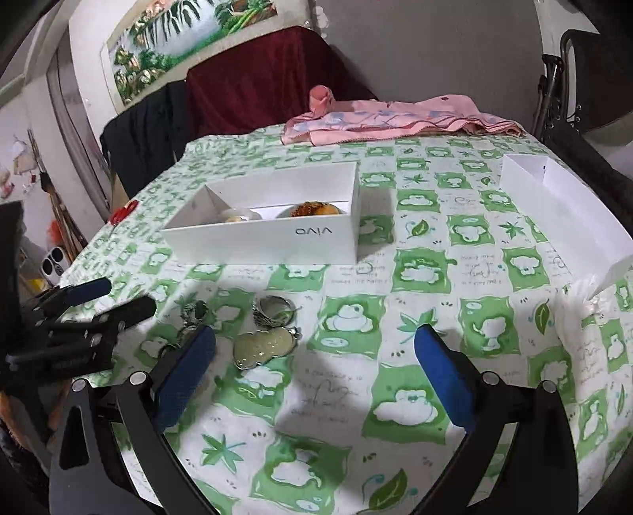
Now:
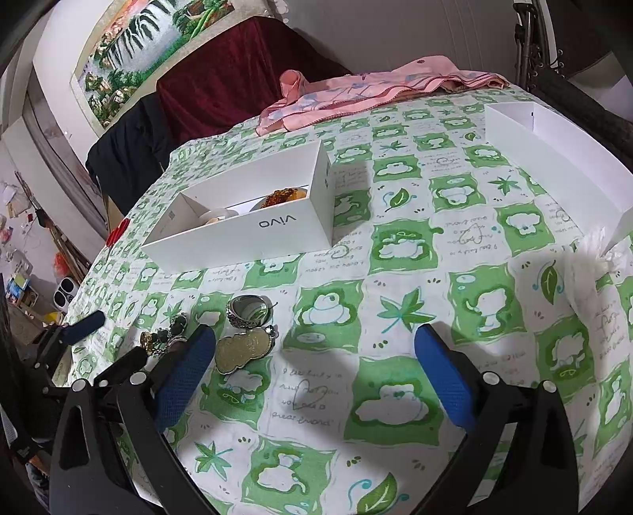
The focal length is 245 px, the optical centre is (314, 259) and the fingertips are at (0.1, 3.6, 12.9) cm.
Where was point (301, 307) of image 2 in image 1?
[325, 314]
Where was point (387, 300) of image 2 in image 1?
[406, 316]
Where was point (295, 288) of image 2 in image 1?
[320, 295]
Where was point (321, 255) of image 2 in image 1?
[347, 269]
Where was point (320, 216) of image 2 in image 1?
[353, 233]
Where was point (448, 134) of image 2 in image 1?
[466, 175]
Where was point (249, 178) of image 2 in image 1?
[278, 185]
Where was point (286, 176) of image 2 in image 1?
[316, 190]
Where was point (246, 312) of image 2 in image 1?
[269, 311]
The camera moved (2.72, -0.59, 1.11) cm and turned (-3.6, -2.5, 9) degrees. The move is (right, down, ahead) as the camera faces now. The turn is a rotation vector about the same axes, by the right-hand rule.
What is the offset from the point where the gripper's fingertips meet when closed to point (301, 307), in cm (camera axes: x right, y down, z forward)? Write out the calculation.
Match in image 1: (325, 314)
Lens distortion: small
Corrected for the turn = (325, 314) rotated by (3.6, 2.5, -9) degrees = (343, 295)
Disparity in x = 343 - 301 = 42 px
Pixels from centre = 343 - 314 = 29 px
Depth = (focal length · move right - pixels from centre · move ahead) / disparity = (245 · 2.72 - 29 · 1.11) / 42 = (666.4 - 32.19) / 42 = 634.21 / 42 = 15.1 cm
Right of the camera = (x - centre x) · depth / focal length = (301 - 314) · 15.1 / 245 = -0.8 cm
Down from the camera = (y - centre y) · depth / focal length = (307 - 259) · 15.1 / 245 = 3.0 cm
Offset = (right, down, depth) - fingertips = (-0.8, 3.0, 15.1) - (0.1, 3.6, 12.9) = (-0.9, -0.6, 2.2) cm
Is that point where the fingertips would close? no
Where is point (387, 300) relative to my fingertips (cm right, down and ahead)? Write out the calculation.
Match in image 1: (406, 316)
Lens distortion: too large to triangulate
Depth by eye ≈ 13.0 cm
Right of the camera ≈ 4.0 cm
Down from the camera ≈ 2.3 cm
Offset = (right, down, depth) - fingertips = (4.0, 2.3, 13.0) - (0.1, 3.6, 12.9) = (3.9, -1.3, 0.1) cm
Is that point where the fingertips would close? maybe
